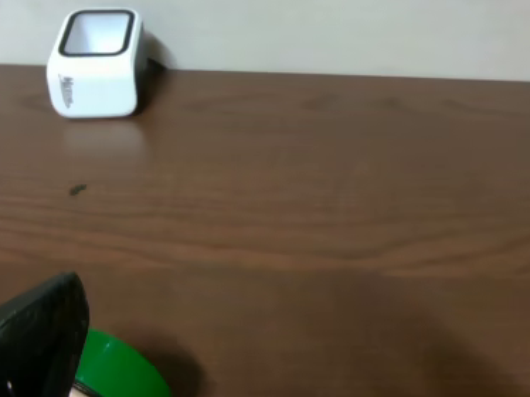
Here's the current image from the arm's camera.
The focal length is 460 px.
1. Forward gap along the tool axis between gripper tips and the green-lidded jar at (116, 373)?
6.1 centimeters
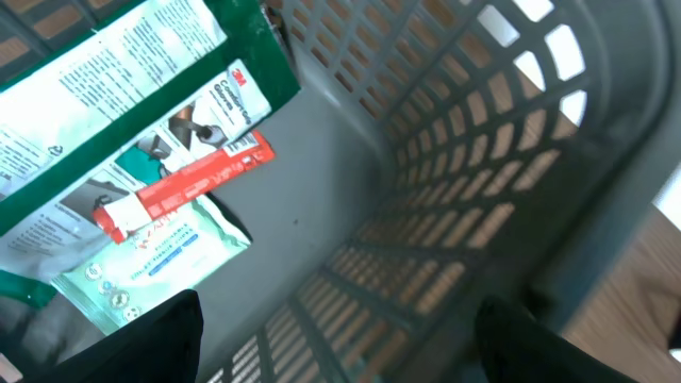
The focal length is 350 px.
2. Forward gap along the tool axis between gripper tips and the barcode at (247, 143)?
24.9 centimeters
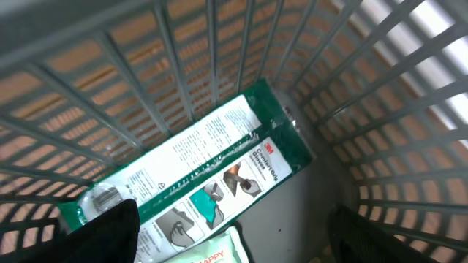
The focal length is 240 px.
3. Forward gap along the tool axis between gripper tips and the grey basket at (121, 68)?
8.4 centimeters
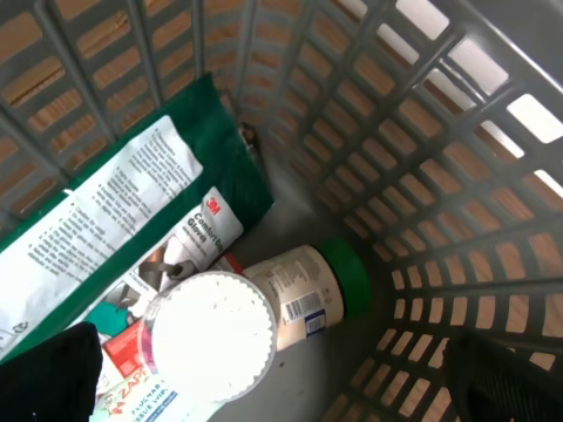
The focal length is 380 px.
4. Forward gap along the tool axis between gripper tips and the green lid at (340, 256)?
17.6 centimeters
